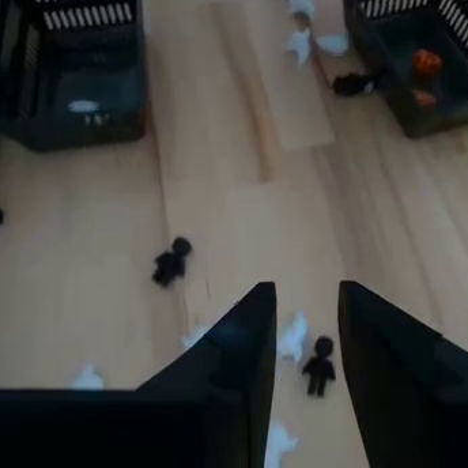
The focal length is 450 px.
1. Relative to the black basket located at x=448, y=17, is the gripper on the left side? Answer in JSON.
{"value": true}
2. To end up at the black basket located at x=448, y=17, should the white ghost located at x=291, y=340 be nudged left or right? Answer in JSON.
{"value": "right"}
3. In the image, should the white ghost move up or down to reach the black basket located at x=448, y=17? Answer in JSON.
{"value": "up"}
4. fingertips past the black basket located at x=448, y=17 after moving the gripper 51 cm forward? Answer in JSON.
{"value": true}
